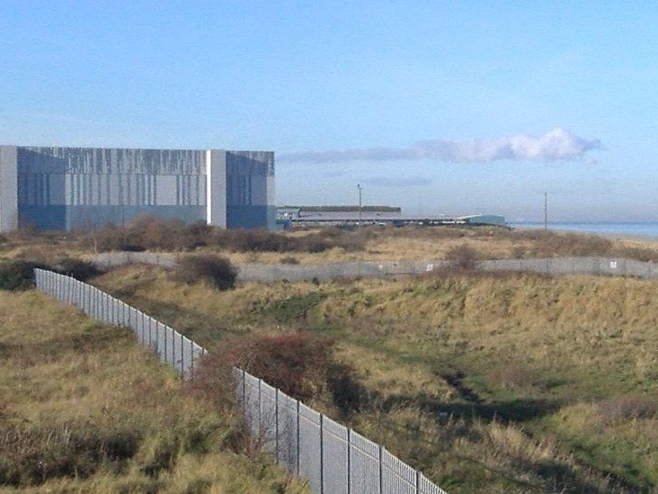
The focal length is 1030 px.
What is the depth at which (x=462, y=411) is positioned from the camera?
75.8 feet

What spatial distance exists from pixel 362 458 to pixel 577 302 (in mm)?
35436

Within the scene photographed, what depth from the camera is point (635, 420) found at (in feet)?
71.6

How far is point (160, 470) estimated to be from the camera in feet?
46.5

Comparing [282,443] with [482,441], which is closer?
[282,443]

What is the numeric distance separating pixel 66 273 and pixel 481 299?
21156mm

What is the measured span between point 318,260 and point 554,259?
888 inches

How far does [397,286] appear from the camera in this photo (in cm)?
4933

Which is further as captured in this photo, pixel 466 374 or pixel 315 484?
pixel 466 374

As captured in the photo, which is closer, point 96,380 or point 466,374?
point 96,380

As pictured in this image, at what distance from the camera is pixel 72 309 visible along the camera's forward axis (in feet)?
125

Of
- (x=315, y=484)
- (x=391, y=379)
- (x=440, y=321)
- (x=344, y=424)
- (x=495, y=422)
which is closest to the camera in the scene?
(x=315, y=484)

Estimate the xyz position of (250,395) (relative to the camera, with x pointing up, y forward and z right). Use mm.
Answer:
(-2264, 15701, -1200)

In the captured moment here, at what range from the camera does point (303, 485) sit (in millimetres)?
12767

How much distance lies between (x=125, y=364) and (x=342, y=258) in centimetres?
4970

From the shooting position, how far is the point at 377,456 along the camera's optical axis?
1051 cm

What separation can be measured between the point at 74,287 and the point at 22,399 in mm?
19920

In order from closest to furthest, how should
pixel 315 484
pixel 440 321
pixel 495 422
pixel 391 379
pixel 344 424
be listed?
1. pixel 315 484
2. pixel 344 424
3. pixel 495 422
4. pixel 391 379
5. pixel 440 321

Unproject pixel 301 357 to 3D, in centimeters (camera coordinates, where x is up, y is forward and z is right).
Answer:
(-201, 1867, -50)

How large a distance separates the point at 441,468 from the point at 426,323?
3053cm

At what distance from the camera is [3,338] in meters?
30.4

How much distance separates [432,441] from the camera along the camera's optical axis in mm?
15228

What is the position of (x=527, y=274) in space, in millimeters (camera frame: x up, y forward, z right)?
(-1347, 49646, 9576)
